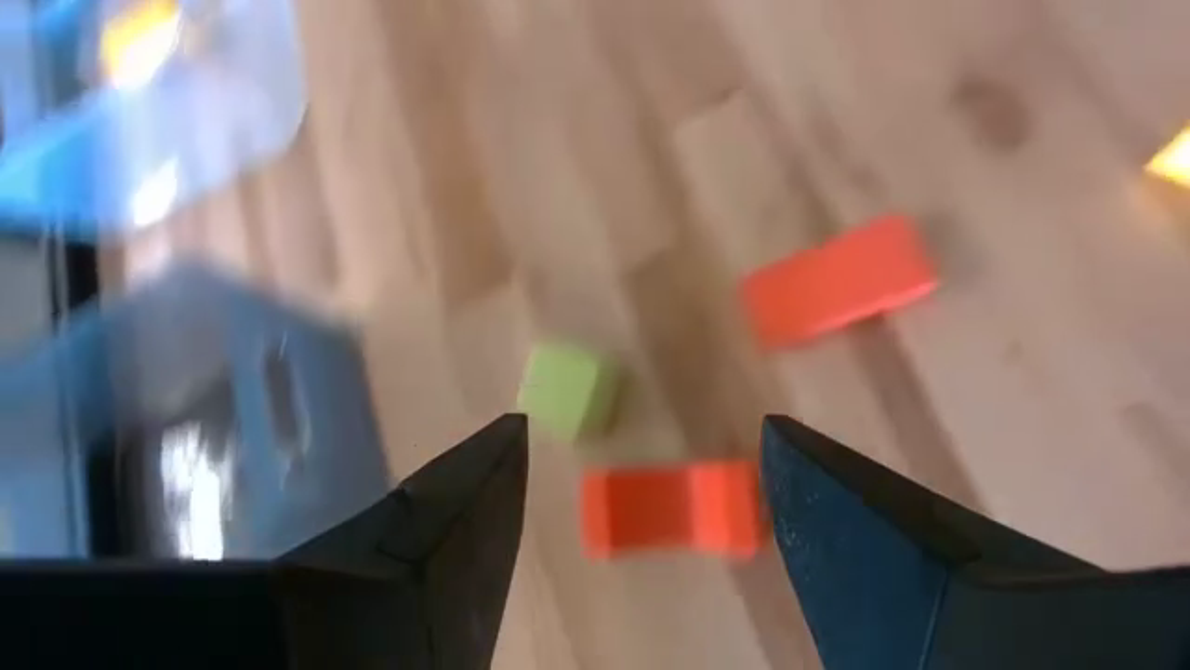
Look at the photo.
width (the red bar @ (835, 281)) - 29 millimeters
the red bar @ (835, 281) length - 64 millimeters
